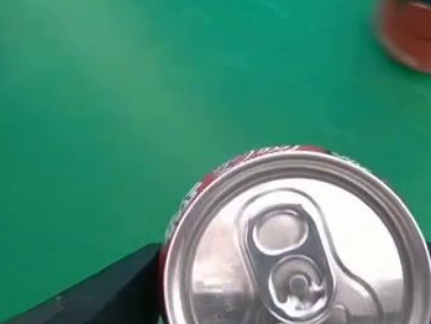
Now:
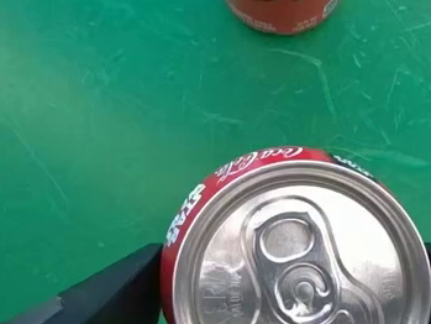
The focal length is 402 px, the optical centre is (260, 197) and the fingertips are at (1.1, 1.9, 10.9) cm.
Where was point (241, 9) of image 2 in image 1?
[393, 39]
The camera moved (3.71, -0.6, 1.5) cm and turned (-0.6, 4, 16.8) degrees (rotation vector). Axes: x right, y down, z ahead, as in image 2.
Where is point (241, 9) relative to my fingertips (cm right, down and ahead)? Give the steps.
Same point in image 1: (393, 39)
Lens distortion: small
With the camera's turn undone = (393, 39) rotated by (0.6, -4, -16.8) degrees = (313, 9)
Shift in x = 313 - 241 = 72 px
Pixels from centre = 313 - 260 = 53 px
Depth = (focal length * move right - pixels from centre * move ahead) / shift = (402 * 3.71 - 53 * 1.5) / 72 = (1491.42 - 79.5) / 72 = 1411.92 / 72 = 19.6 cm
Right of the camera ~ -1.0 cm
Down from the camera ~ -9.3 cm
Offset = (right, down, depth) - fingertips = (-1.0, -9.3, 19.6) - (1.1, 1.9, 10.9) = (-2.1, -11.2, 8.7) cm
Between the fingers? no
